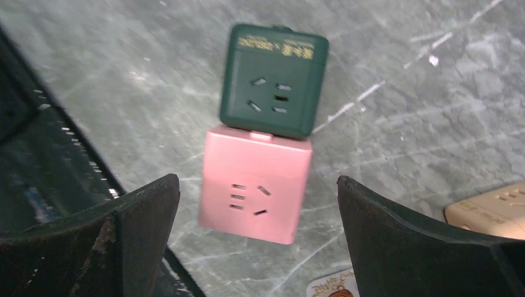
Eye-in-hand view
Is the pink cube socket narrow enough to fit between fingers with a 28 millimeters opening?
No.

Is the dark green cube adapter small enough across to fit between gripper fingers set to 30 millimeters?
No.

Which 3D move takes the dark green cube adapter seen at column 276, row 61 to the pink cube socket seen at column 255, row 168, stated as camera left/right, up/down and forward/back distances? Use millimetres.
11 to the left, 58 down and 2 forward

